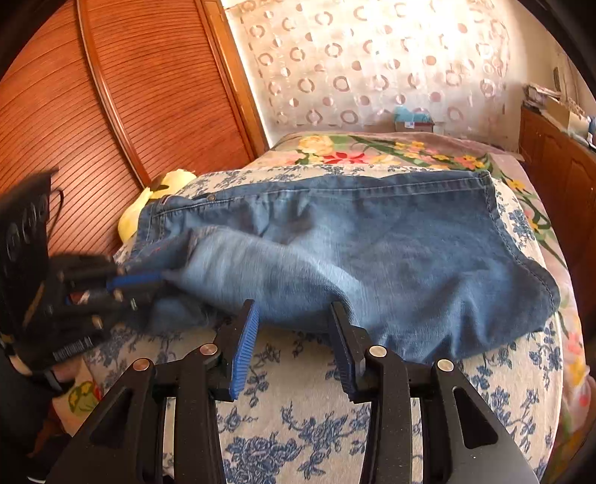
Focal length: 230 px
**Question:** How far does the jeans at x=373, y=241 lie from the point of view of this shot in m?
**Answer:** 0.230 m

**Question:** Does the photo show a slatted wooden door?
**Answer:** Yes

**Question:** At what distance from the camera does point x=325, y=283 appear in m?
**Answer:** 0.125 m

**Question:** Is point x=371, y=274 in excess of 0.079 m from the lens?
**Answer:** Yes

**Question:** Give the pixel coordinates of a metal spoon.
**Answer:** Not in the image

